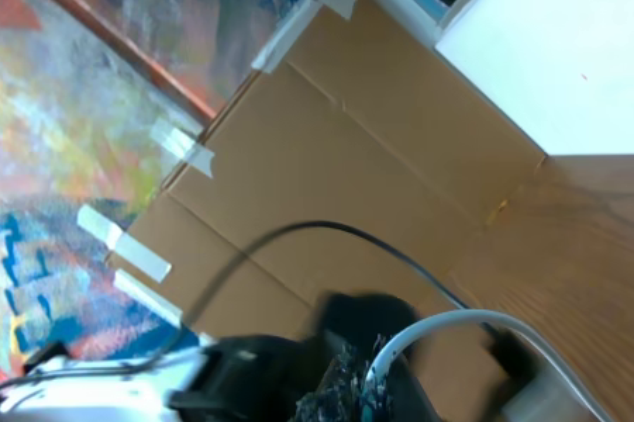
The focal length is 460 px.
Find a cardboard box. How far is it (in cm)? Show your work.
Pixel: (358, 139)
Endpoints: (210, 334), (444, 63)
Span in pixels = √((444 − 210)² + (334 − 63)²) = 358 px
True span ≈ 78.9 cm
Depth = focal length × true span ÷ span in pixels = 460 × 78.9 ÷ 358 = 101.4 cm
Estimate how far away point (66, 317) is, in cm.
100.7
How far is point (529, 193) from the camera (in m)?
0.954
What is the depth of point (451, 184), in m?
1.012
